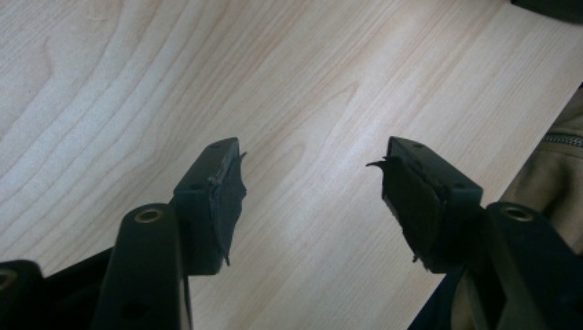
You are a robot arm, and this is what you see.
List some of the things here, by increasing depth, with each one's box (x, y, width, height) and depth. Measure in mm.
1. black plastic object: [170, 138, 76, 137], 90 mm
2. black plastic object: [368, 138, 115, 136], 92 mm

